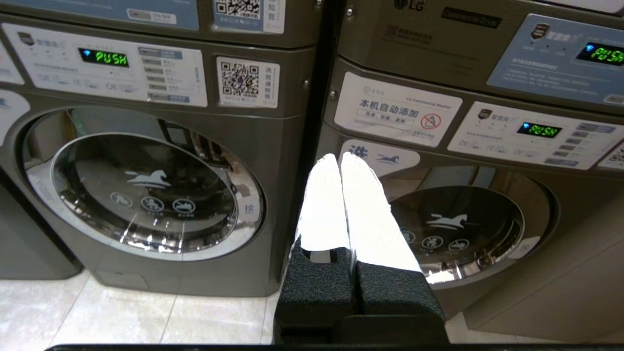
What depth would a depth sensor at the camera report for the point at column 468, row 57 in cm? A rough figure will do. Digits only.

46

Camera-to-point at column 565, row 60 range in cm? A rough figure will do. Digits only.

45

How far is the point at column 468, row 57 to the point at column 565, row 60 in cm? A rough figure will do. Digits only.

14

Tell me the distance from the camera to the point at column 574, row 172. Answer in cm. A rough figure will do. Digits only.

62

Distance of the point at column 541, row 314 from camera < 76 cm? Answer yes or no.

no

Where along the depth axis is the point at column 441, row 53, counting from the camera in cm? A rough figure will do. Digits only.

46

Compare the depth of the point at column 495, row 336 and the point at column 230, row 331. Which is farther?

point at column 495, row 336

